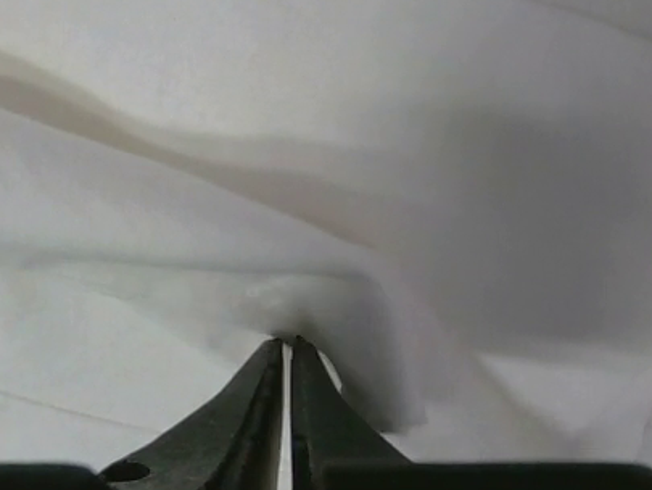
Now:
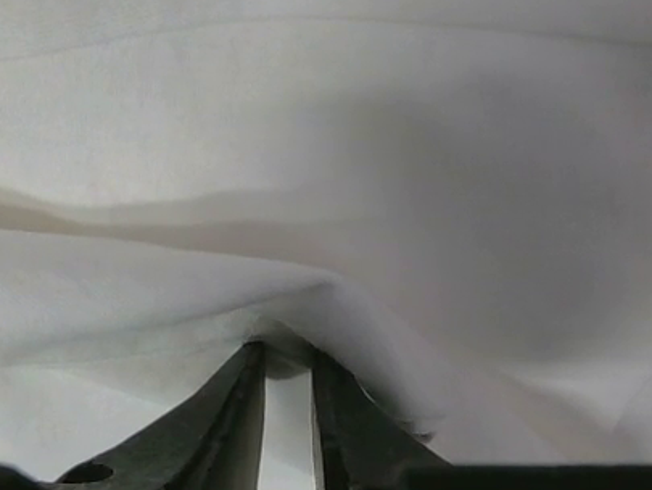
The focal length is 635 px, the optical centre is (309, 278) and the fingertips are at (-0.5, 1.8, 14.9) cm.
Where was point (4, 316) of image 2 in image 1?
[41, 227]
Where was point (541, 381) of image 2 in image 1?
[528, 379]
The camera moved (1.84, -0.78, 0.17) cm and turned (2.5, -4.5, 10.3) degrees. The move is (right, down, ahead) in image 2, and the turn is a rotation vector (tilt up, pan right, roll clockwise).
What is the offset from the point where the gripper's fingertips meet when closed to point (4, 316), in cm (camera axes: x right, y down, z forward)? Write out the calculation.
In image 1: (41, 227)
Lens distortion: small
Without the rotation = (41, 227) rotated by (-2.5, 4.5, -10.3) degrees = (96, 299)
Shift in x = 96 − 4 = 92 px
Pixels from centre = 96 − 309 = -213 px
Depth = (focal length × move right − pixels from centre × move ahead) ÷ shift = (635 × 1.84 − (-213) × 0.17) ÷ 92 = (1168.4 − (-36.21)) ÷ 92 = 1204.61 ÷ 92 = 13.1 cm
Right of the camera = (x − centre x) × depth ÷ focal length = (4 − 309) × 13.1 ÷ 635 = -6.3 cm
Down from the camera = (y − centre y) × depth ÷ focal length = (316 − 278) × 13.1 ÷ 635 = 0.8 cm
From the fingertips = (right, down, depth) − fingertips = (-6.3, 0.8, 13.1) − (-0.5, 1.8, 14.9) = (-5.8, -1.0, -1.8) cm
Between the fingers? no
